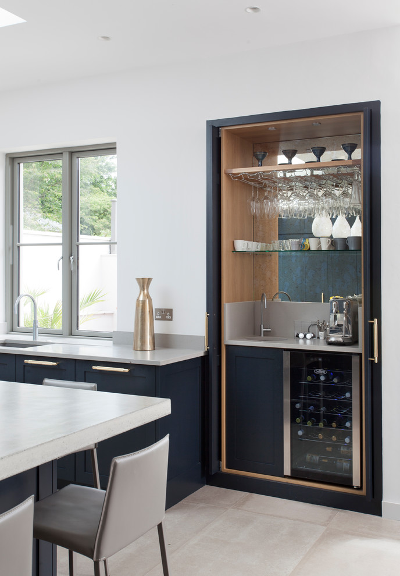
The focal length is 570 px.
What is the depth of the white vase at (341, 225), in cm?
373.0
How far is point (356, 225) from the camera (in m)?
3.709
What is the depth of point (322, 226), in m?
3.826
